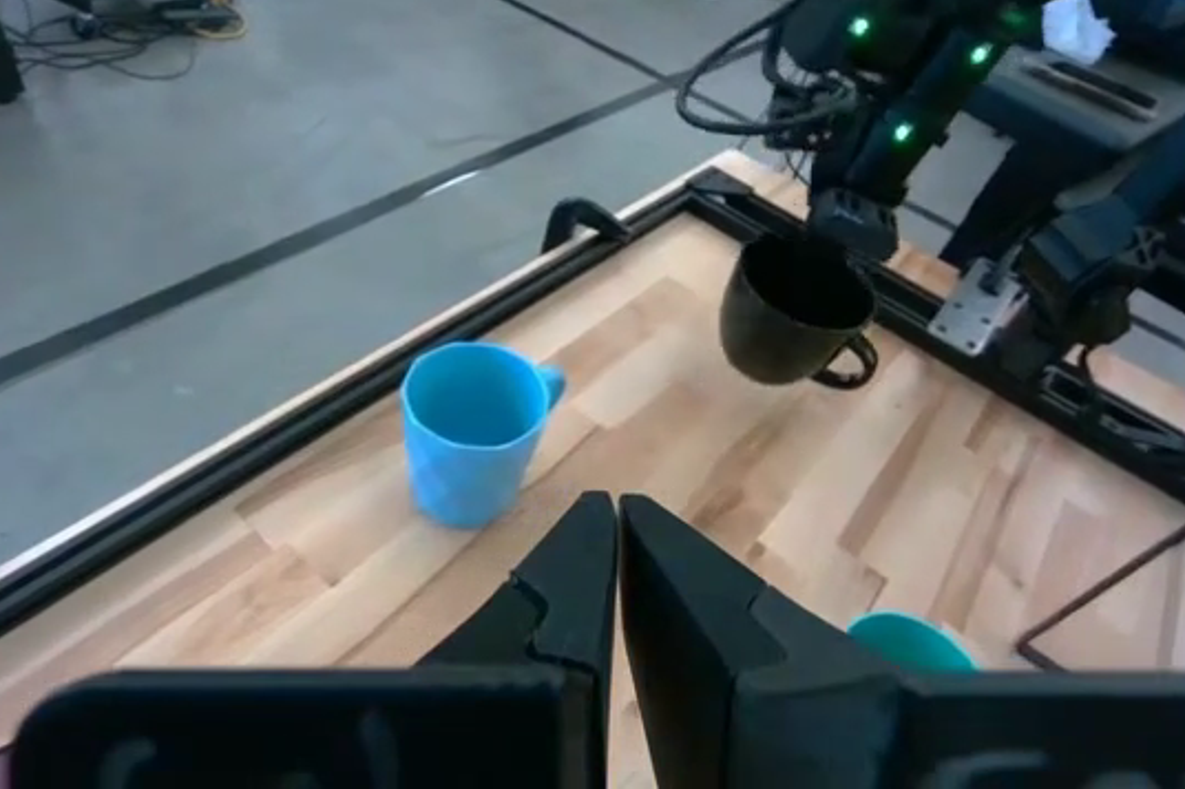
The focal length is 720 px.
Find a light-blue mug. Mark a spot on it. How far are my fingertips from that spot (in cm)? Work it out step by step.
Where the fingertips would meet: pixel (618, 524), depth ≈ 11.0 cm
Light-blue mug: pixel (480, 394), depth ≈ 48.3 cm
Ahead = object depth − fingertip depth = 48.3 − 11.0 = 37.3 cm
Right of the fingertips ≈ -5.8 cm
Down from the fingertips ≈ -2.2 cm
Distance = √(ahead² + right² + down²) = √(37.3² + (-5.8)² + (-2.2)²) = 37.8 cm
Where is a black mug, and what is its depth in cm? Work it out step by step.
Location: (799, 266)
Edges: (721, 311), (874, 311)
Span in pixels = 874 − 721 = 153 px
Actual span ≈ 10.7 cm
Depth = focal length × actual span / span in pixels = 720 × 10.7 / 153 = 50.4 cm
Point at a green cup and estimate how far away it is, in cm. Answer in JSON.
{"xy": [896, 635], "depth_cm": 35.0}
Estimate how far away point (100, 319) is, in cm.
174.9
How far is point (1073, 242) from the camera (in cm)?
58.1
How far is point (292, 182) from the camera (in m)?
2.24
